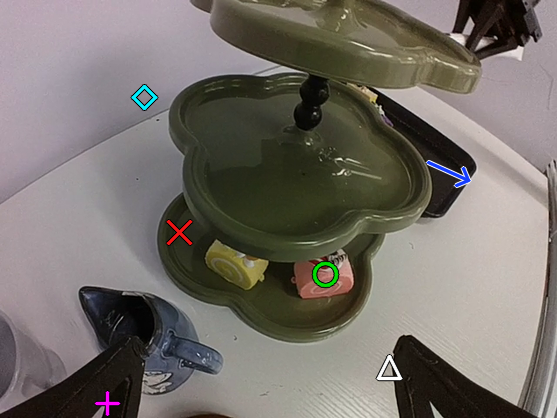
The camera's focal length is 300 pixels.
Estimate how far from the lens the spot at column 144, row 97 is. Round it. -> ~18 in
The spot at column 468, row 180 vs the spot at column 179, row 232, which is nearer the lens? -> the spot at column 179, row 232
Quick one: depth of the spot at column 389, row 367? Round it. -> ~10 in
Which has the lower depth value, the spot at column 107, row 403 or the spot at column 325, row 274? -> the spot at column 107, row 403
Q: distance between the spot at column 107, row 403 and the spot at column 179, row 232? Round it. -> ~11 in
